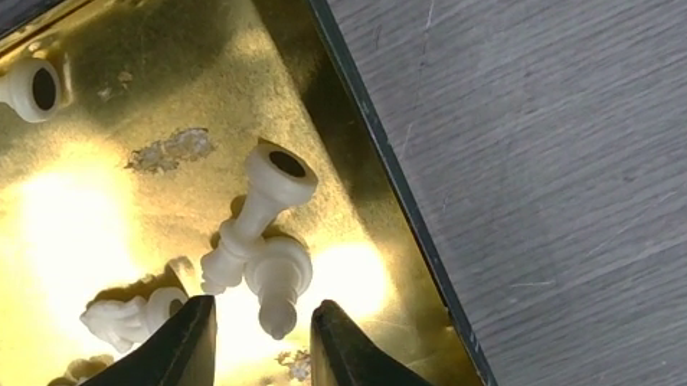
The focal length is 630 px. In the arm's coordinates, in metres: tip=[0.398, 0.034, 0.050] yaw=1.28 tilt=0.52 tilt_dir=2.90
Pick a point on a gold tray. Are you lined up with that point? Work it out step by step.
Gold tray: pixel (192, 43)
Going straight down, the gripper lands at: (260, 296)
Gap right in the image ≈ -0.018 m
Gap up in the image ≈ 0.060 m
Image right, in the arm's axes = (cos(yaw), sin(yaw)) = (cos(1.28), sin(1.28)) = (0.287, 0.958)
Image up, in the arm's axes = (-sin(yaw), cos(yaw)) = (-0.958, 0.287)
Move = gap right × image right + gap up × image up = -0.018 × (0.287, 0.958) + 0.060 × (-0.958, 0.287) = (-0.063, 0.000) m
New position = tip + move = (0.398, 0.034) + (-0.063, 0.000) = (0.335, 0.034) m
Length of the move = √((-0.063)² + 0.000²) = 0.063 m
Lined up (within 0.02 m)? 0.063 ≥ 0.02, so no
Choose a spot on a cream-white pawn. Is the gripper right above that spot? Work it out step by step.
Cream-white pawn: pixel (281, 176)
Going straight down, the gripper lands at: (260, 296)
Gap right in the image ≈ 0.004 m
Gap up in the image ≈ 0.031 m
Image right, in the arm's axes = (cos(yaw), sin(yaw)) = (cos(1.28), sin(1.28)) = (0.287, 0.958)
Image up, in the arm's axes = (-sin(yaw), cos(yaw)) = (-0.958, 0.287)
Move = gap right × image right + gap up × image up = 0.004 × (0.287, 0.958) + 0.031 × (-0.958, 0.287) = (-0.029, 0.013) m
New position = tip + move = (0.398, 0.034) + (-0.029, 0.013) = (0.369, 0.047) m
Length of the move = √((-0.029)² + 0.013²) = 0.032 m
Lined up (within 0.02 m)? 0.032 ≥ 0.02, so no
